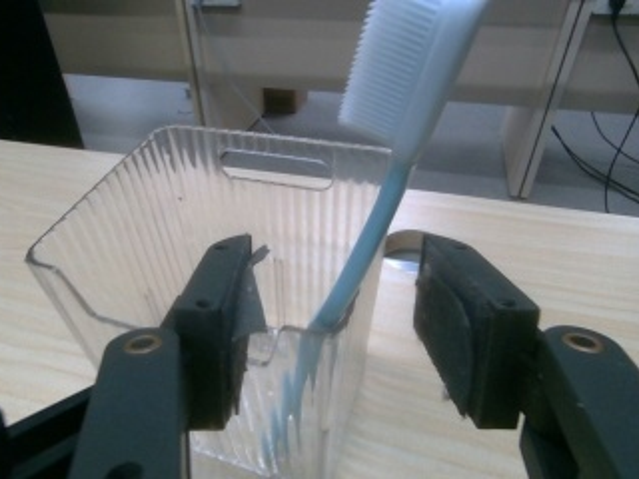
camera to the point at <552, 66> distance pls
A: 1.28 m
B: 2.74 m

A

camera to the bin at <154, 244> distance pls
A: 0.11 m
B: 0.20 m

B

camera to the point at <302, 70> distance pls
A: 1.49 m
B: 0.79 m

A

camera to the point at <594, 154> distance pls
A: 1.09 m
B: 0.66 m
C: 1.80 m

C

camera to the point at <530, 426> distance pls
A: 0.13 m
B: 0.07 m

B

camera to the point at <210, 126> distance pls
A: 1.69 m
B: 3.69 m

A

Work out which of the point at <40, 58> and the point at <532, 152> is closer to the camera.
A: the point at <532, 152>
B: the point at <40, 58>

B

